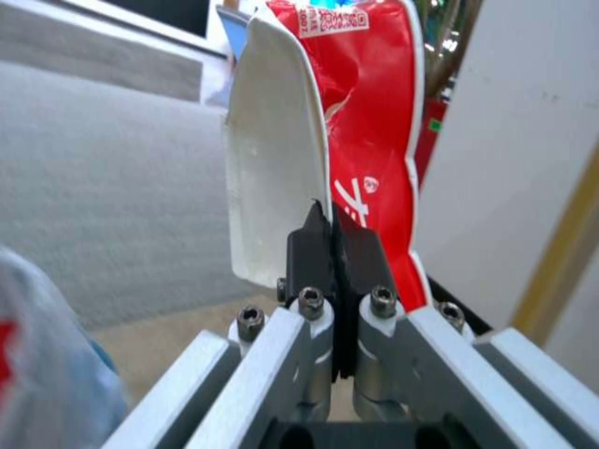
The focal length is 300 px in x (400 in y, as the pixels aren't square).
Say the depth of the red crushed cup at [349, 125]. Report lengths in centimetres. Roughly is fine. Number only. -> 15
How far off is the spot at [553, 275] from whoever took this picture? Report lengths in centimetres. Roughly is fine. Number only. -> 45
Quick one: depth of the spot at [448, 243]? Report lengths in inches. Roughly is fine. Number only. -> 46
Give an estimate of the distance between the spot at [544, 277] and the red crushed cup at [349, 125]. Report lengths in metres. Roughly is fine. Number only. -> 0.48
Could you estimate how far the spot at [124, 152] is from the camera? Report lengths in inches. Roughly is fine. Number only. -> 56
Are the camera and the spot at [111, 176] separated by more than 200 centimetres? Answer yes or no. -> no
